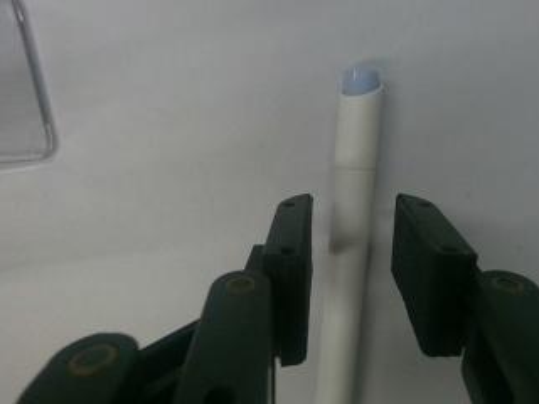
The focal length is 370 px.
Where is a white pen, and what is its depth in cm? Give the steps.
Pixel: (354, 202)
Opposite edges: (331, 235), (370, 239)
Apparent span = sqrt((370 - 331)^2 + (239 - 235)^2) = 39 px
Real span ≈ 1.2 cm
Distance from the camera = focal length * real span / apparent span = 370 * 1.2 / 39 = 11.4 cm
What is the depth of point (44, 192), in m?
0.141
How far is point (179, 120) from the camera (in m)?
0.125
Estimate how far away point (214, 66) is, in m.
0.120
